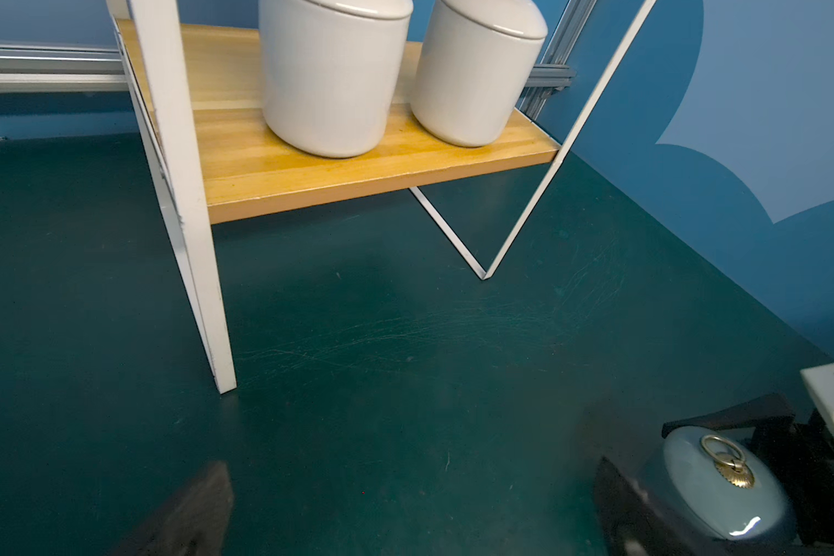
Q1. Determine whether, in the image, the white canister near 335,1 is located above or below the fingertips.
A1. above

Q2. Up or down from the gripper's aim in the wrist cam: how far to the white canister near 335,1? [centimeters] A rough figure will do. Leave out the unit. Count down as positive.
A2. -11

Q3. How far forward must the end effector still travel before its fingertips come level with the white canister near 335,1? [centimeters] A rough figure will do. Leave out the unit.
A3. 12

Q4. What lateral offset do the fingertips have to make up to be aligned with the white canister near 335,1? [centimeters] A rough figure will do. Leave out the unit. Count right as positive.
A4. -3

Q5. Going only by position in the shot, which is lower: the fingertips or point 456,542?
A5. point 456,542

